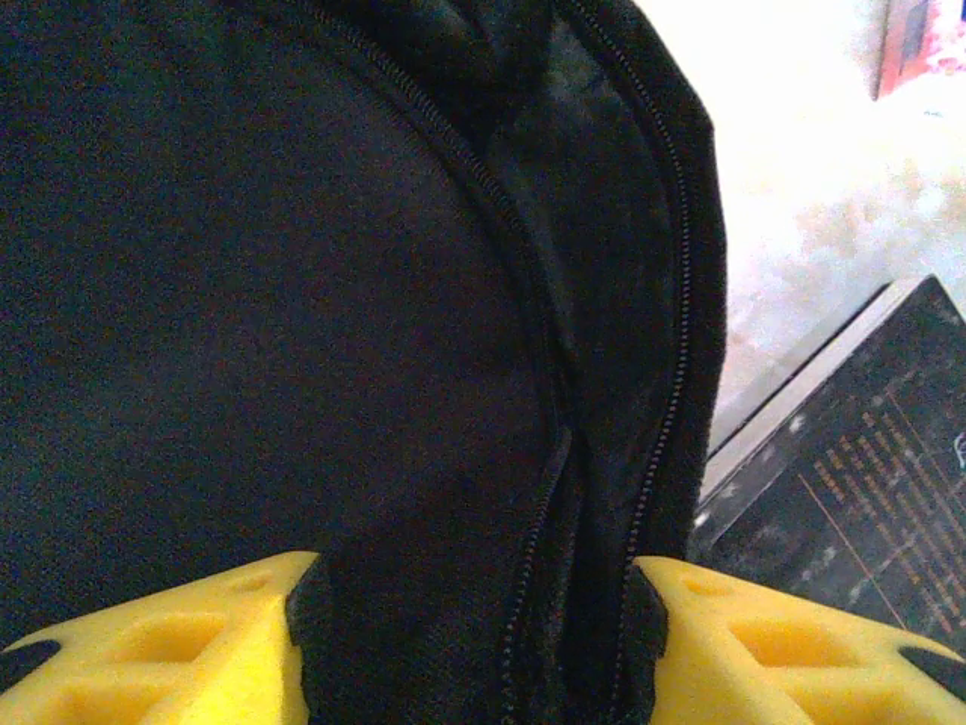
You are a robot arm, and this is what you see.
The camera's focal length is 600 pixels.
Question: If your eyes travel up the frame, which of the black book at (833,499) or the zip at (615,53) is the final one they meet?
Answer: the zip

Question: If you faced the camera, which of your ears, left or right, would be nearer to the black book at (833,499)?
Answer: left

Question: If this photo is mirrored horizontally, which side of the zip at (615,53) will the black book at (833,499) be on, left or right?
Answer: left

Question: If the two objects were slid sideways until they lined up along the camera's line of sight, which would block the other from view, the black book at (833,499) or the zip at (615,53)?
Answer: the zip

